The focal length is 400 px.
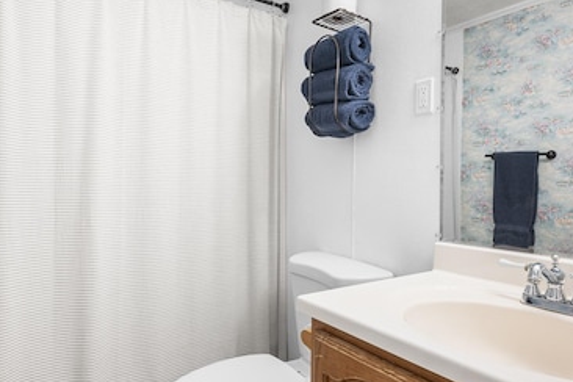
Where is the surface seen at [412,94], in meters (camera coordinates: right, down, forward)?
(0.44, -0.33, 1.35)

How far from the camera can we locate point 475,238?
117 centimetres

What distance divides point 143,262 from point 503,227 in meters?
1.30

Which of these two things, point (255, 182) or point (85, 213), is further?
point (255, 182)

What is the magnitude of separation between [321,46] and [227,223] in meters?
0.86

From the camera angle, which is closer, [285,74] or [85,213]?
[85,213]

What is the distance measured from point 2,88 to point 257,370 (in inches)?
49.9

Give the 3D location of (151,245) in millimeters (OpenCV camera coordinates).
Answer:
(-535, 213, 1651)

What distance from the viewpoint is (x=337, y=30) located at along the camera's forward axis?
1.62 meters

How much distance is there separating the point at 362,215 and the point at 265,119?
703 mm

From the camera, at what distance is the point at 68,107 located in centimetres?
150

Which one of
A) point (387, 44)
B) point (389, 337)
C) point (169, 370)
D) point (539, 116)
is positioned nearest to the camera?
point (389, 337)

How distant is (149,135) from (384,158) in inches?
36.6

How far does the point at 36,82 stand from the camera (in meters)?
1.44

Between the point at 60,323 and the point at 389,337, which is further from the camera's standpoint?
the point at 60,323

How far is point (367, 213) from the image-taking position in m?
1.53

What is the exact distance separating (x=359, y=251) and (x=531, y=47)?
0.89m

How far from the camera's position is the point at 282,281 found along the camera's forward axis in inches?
78.8

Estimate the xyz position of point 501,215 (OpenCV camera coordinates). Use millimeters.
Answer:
(611, 67, 1111)

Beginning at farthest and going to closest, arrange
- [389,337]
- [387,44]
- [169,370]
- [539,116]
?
[169,370]
[387,44]
[539,116]
[389,337]

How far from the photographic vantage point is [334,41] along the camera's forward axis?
1466 millimetres

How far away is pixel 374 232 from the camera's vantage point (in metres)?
1.50

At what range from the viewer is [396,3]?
4.59 feet
